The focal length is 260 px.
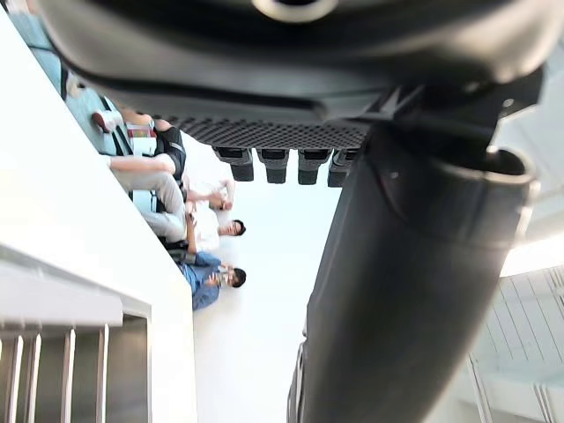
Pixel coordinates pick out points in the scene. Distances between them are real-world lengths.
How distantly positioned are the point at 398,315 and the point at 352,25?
0.164 ft

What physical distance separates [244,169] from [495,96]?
0.125m

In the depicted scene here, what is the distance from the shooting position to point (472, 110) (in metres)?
0.044

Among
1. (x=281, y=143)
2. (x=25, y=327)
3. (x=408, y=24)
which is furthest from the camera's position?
(x=25, y=327)

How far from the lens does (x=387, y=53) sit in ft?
0.127

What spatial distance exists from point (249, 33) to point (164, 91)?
0.77 inches

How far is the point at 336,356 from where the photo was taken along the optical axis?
0.206ft

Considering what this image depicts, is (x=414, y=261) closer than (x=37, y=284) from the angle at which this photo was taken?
Yes

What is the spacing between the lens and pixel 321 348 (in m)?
0.067

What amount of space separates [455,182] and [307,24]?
0.033 meters

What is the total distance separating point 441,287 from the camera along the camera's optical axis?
49mm

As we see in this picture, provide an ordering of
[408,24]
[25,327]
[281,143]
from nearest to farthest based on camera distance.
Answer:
[408,24]
[281,143]
[25,327]

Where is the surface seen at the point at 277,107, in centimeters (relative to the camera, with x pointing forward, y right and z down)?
(4.8, -0.3, -2.1)

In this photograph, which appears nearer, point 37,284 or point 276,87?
point 276,87

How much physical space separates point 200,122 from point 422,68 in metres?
0.052

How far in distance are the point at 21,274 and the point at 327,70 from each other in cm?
22.9

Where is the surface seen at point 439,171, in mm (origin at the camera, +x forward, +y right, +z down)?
(44, 24, -9)

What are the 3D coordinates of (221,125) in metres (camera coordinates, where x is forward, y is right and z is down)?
(0.070, -0.019, -0.026)

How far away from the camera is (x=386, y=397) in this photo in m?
0.061

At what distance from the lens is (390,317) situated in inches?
2.09

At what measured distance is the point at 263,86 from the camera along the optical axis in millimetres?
44

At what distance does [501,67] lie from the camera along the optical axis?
40 mm

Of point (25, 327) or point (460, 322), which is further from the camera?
point (25, 327)
